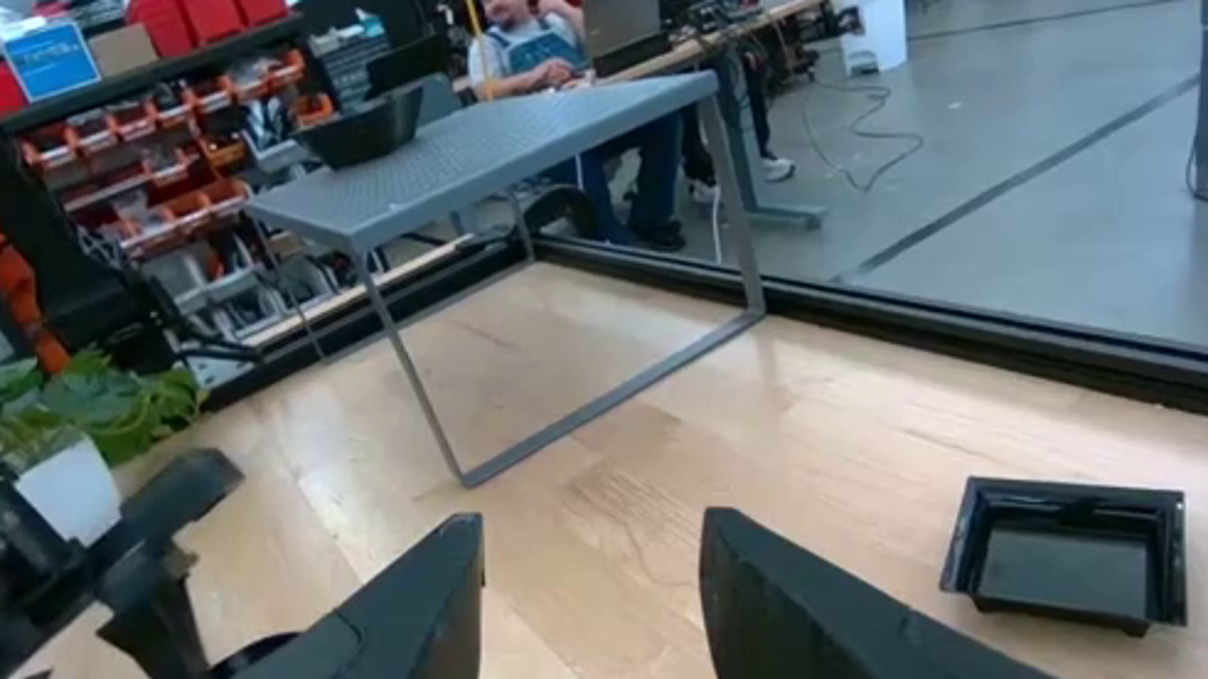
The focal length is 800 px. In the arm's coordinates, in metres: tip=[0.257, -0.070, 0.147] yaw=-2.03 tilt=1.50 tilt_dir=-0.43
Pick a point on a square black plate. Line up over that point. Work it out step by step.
Square black plate: pixel (1064, 552)
Spot straight below the gripper: below the image
Error right in the image: about 0.134 m
Error up in the image: about 0.130 m
Image right, in the arm's axes = (cos(yaw), sin(yaw)) = (cos(-2.03), sin(-2.03)) = (-0.443, -0.896)
Image up, in the arm's axes = (-sin(yaw), cos(yaw)) = (0.896, -0.443)
Move = error right * image right + error up * image up = 0.134 * (-0.443, -0.896) + 0.130 * (0.896, -0.443) = (0.057, -0.178) m
Goal = tip + move = (0.257, -0.070) + (0.057, -0.178) = (0.314, -0.248) m
Distance to move = sqrt(0.057^2 + (-0.178)^2) = 0.187 m
Lined up to begin with (within 0.02 m)? 0.187 >= 0.02, so no
